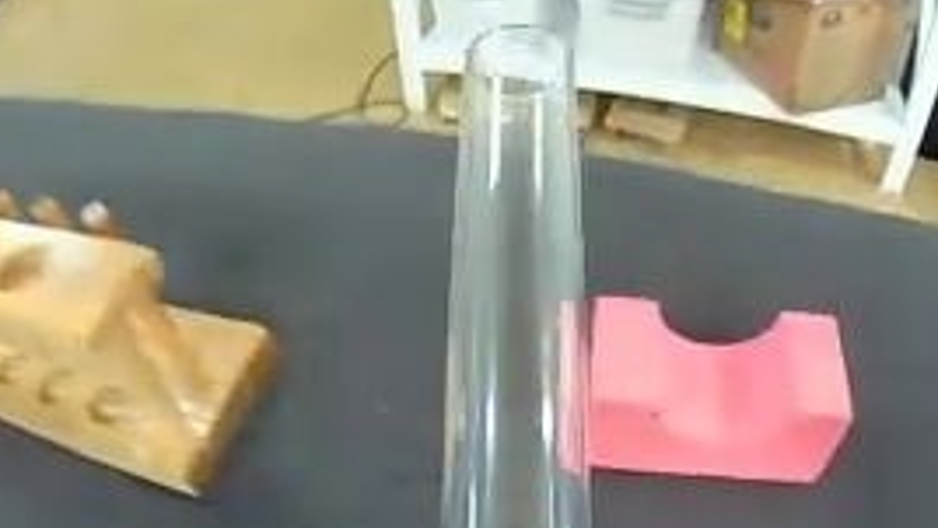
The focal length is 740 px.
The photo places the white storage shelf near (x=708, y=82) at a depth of 147.4 centimetres.
